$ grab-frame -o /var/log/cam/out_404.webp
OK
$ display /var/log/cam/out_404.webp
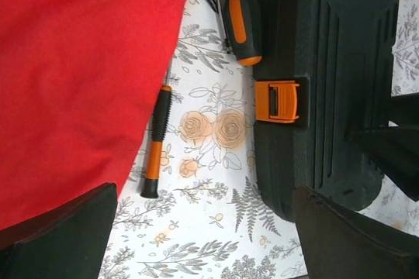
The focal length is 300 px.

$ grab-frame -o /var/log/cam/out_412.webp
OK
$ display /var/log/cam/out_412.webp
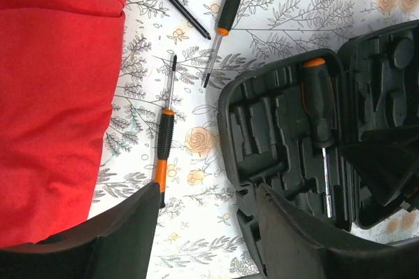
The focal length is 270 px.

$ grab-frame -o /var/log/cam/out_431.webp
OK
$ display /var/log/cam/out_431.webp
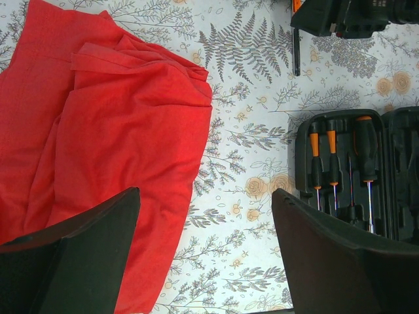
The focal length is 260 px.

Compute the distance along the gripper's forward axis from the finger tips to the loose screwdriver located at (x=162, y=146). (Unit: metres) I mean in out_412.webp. 0.083 m
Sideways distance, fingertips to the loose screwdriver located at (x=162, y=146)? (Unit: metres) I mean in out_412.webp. 0.043 m left
